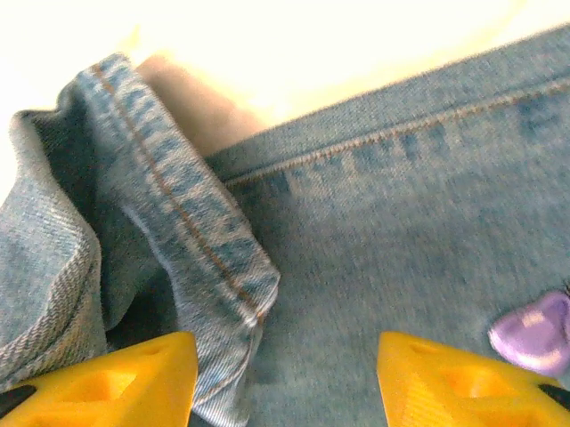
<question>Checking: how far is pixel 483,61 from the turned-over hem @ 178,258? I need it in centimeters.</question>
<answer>11.5</answer>
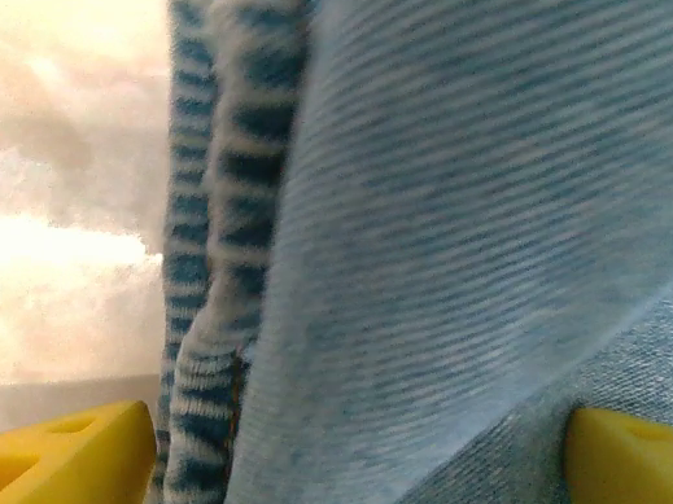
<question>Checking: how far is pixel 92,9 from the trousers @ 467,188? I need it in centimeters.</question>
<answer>8.7</answer>
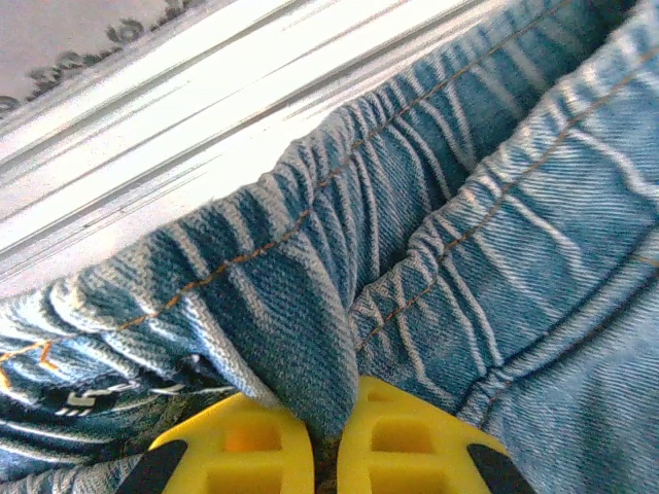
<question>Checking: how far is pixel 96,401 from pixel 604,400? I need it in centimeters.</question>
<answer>13.3</answer>
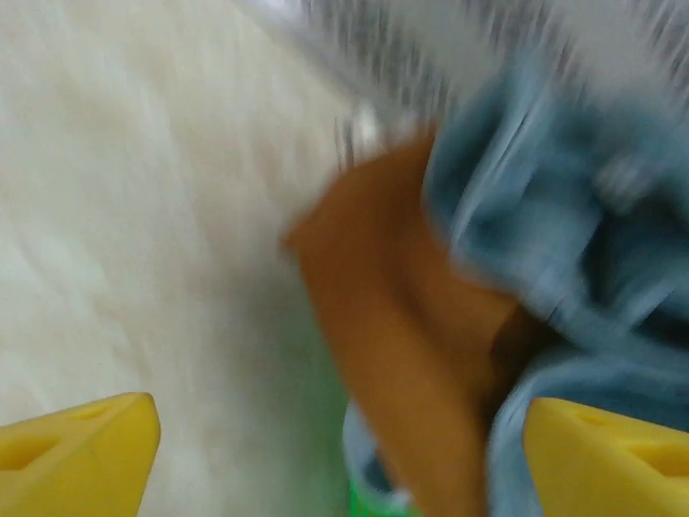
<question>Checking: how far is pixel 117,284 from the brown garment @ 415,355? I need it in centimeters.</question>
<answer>17.5</answer>
